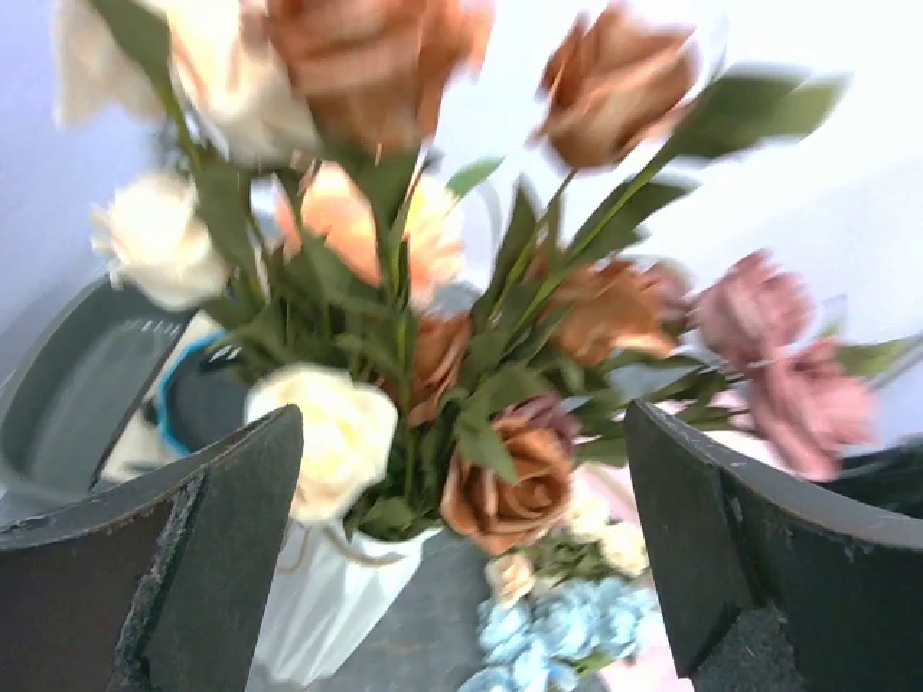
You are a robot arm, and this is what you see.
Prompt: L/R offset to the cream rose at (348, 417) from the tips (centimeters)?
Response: Estimate: 3.8 cm to the left.

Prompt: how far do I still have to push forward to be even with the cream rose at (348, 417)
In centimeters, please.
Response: Estimated 2.0 cm.

